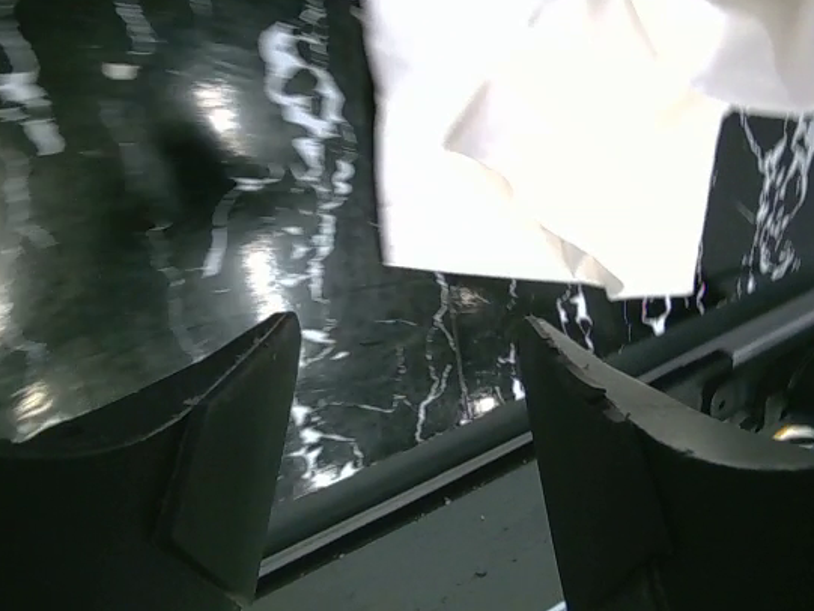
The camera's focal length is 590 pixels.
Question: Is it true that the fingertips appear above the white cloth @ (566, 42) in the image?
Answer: no

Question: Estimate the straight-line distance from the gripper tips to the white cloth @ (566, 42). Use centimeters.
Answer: 17.9 cm

